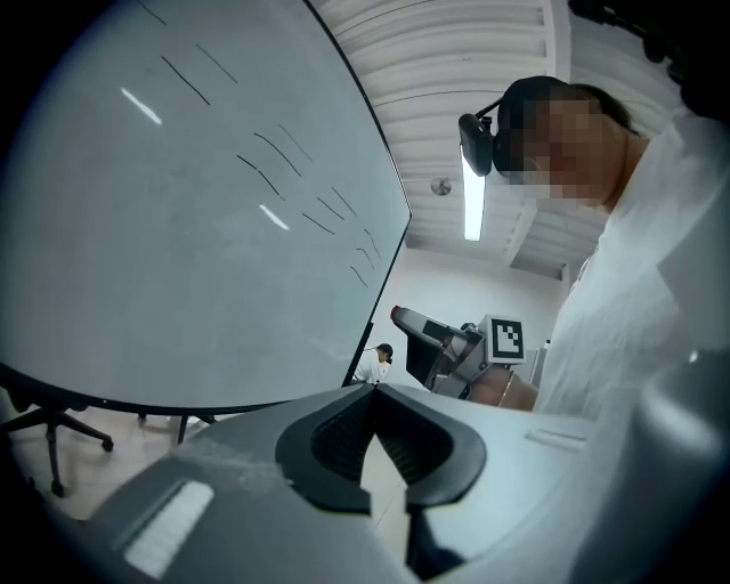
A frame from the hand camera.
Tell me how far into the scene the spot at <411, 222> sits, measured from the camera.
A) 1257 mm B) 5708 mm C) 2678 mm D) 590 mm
C
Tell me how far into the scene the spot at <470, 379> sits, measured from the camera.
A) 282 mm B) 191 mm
B
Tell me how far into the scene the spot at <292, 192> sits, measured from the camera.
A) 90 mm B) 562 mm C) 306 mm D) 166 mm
C
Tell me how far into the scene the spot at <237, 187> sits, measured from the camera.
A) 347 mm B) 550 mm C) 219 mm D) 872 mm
C
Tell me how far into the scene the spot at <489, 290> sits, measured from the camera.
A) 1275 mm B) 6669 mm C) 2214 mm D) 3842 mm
C
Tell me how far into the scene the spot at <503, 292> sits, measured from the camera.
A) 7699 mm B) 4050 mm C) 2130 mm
C
